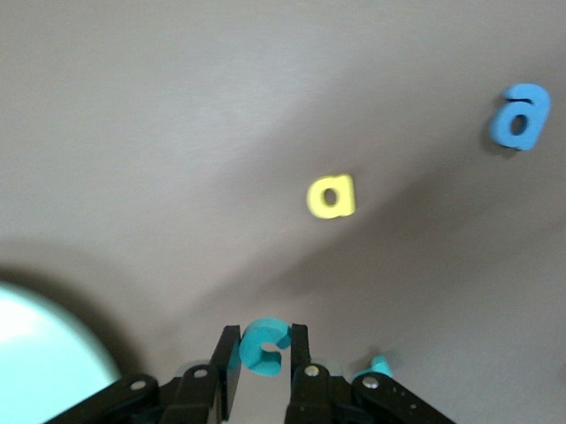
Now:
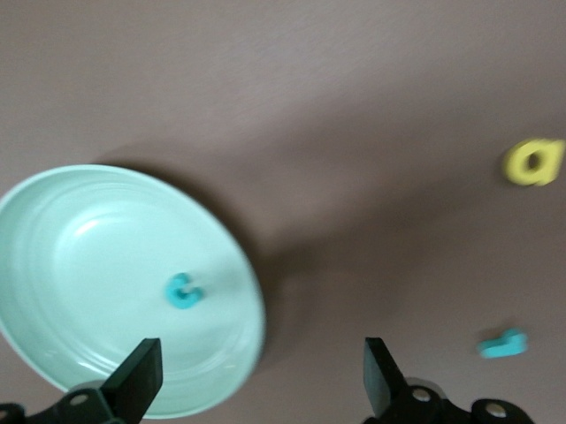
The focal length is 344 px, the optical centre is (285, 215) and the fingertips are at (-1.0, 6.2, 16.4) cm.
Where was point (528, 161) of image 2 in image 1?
[324, 198]
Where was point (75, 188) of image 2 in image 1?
out of view
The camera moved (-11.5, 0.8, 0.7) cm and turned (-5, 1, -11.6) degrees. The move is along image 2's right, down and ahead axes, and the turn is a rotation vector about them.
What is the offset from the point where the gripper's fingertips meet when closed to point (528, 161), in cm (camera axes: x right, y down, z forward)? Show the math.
Same point in image 1: (324, 198)
Lens distortion: small
Without the rotation = (324, 198) rotated by (5, -1, 11.6) degrees = (324, 176)
Disparity in x = 324 - 528 = -204 px
Pixels from centre = 324 - 285 = 39 px
Depth = (focal length × move right - pixels from centre × move ahead) / disparity = (344 × (-11.5) - 39 × 0.7) / (-204) = (-3956 - 27.3) / (-204) = -3983.3 / (-204) = 19.5 cm
Right of the camera ≈ 13.9 cm
Down from the camera ≈ -3.1 cm
Offset = (right, down, depth) - fingertips = (13.9, -3.1, 19.5) - (-1.0, 6.2, 16.4) = (14.9, -9.3, 3.1) cm
Would the fingertips close on that exact spot? no
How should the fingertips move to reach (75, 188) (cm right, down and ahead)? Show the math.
Same point in image 1: out of view, so can't triangulate
Estimated depth ≈ 21.9 cm
Right of the camera ≈ -13.5 cm
Down from the camera ≈ -1.8 cm
Offset = (right, down, depth) - fingertips = (-13.5, -1.8, 21.9) - (-1.0, 6.2, 16.4) = (-12.5, -8.0, 5.5) cm
Would the fingertips close on that exact spot? no
